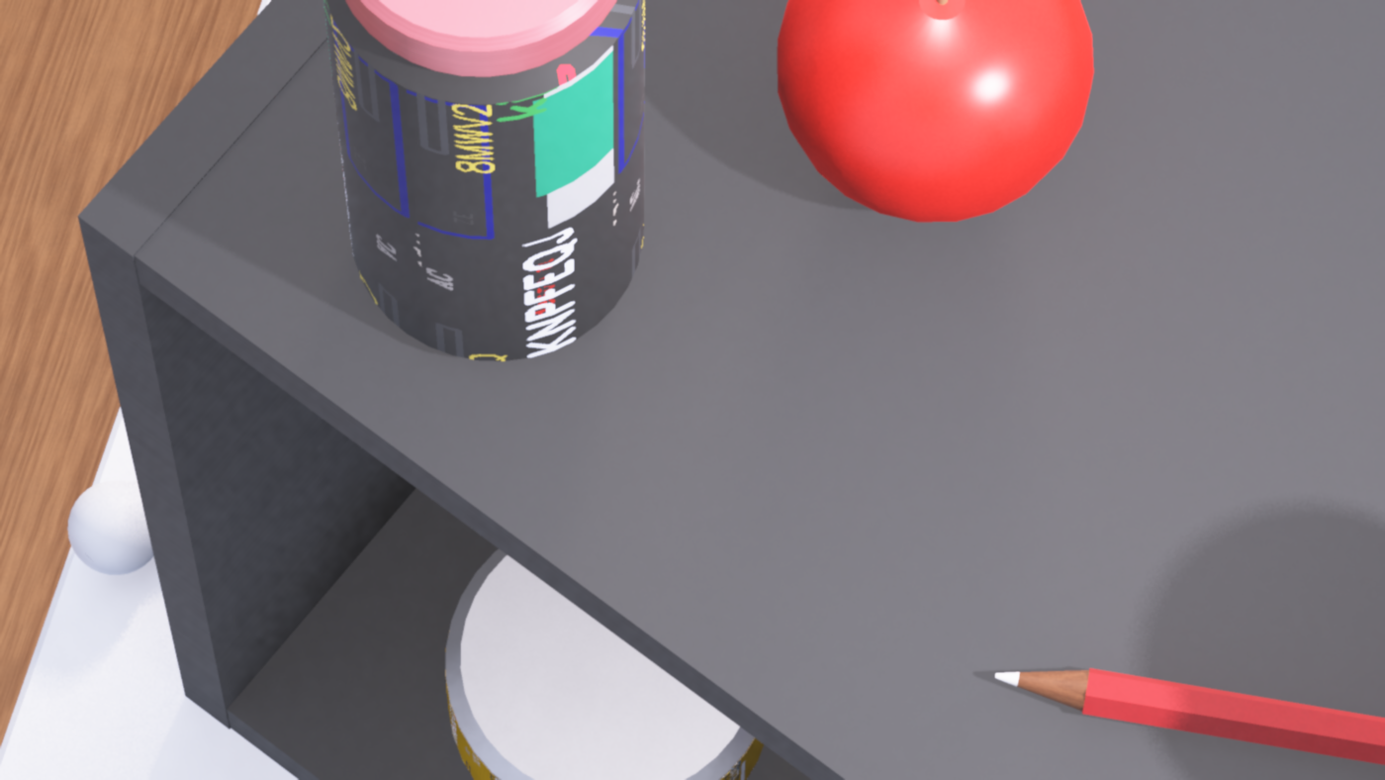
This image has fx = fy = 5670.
depth at the bulb at (111,529) (mm): 1496
distance camera to point (442,527) (mm): 1507
front-most of point (251,587), point (476,298): point (476,298)
the bulb at (111,529)–point (927,646) distance (mm): 376
camera-to-point (927,646) distance (mm): 1179
range to point (643,445) (mm): 1195
estimated depth of point (587,612) (mm): 1196
point (1226,410) depth value (mm): 1200
